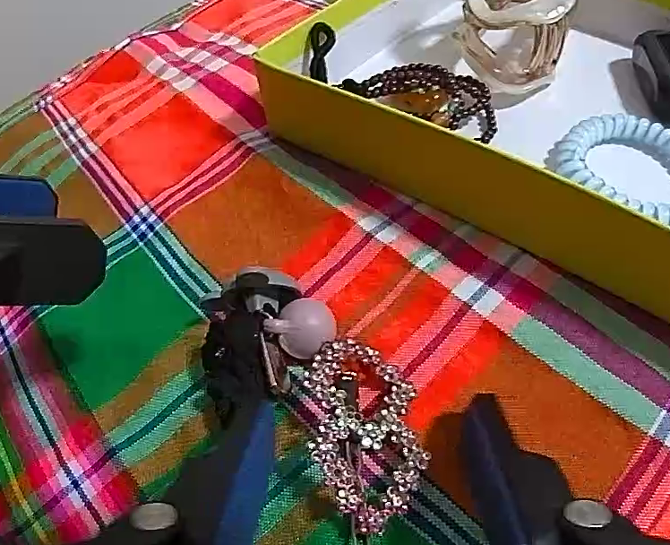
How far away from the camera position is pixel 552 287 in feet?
0.467

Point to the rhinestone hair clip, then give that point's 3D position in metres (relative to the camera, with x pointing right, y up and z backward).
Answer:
[369, 440], at (0.008, -0.038, -0.120)

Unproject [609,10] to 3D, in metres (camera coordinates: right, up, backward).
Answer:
(0.125, 0.121, -0.211)

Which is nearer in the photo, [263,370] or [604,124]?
[263,370]

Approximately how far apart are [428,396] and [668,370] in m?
0.063

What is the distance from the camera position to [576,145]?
0.165m

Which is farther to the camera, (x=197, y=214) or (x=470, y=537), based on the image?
(x=197, y=214)

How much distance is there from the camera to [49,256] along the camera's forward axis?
107 millimetres

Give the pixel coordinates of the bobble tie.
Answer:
[252,333]

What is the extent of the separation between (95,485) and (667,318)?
0.510 ft

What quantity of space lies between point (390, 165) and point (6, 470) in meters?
0.146

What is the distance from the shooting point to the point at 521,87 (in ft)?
0.610

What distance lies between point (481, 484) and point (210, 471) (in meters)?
0.050

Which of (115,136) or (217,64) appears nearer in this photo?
(115,136)

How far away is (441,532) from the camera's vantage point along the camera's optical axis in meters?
0.109

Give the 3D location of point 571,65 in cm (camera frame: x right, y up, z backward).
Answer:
(9.9, 8.7, -20.6)

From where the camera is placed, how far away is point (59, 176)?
20.2 centimetres

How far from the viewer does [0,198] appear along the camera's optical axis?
14.7 cm

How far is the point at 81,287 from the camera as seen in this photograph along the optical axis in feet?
0.372
